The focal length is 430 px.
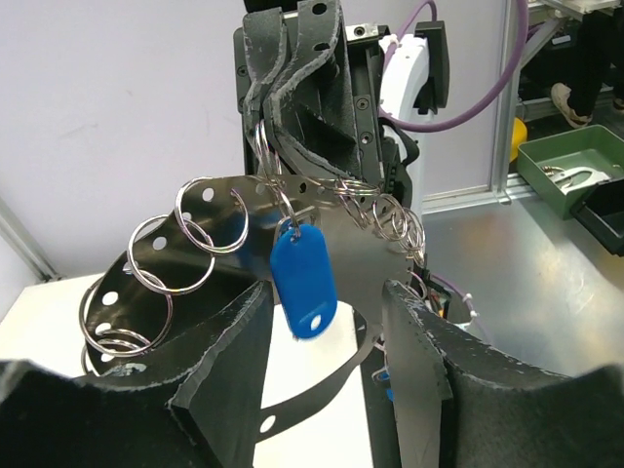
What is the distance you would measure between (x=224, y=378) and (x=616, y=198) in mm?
842

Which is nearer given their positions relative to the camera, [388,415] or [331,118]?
[331,118]

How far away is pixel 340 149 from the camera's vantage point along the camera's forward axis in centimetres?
20.9

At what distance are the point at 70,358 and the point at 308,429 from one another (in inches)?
17.70

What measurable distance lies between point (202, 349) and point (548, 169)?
94.1cm

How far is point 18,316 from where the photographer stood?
850 millimetres

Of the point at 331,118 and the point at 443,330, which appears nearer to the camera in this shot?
the point at 443,330

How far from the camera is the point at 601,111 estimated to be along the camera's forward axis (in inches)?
85.61

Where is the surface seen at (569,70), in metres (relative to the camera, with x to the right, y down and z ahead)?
(1.335, -0.846, 2.107)

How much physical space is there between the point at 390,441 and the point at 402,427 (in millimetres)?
473

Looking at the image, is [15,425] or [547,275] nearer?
[15,425]

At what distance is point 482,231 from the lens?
30.68 inches

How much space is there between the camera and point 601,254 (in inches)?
26.76

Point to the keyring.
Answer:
(159,255)

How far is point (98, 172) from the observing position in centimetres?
80.6

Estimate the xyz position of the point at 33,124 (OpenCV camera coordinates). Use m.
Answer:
(-0.476, -0.188, 0.744)

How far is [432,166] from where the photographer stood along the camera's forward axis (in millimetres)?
825

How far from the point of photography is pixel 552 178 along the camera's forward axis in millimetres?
834
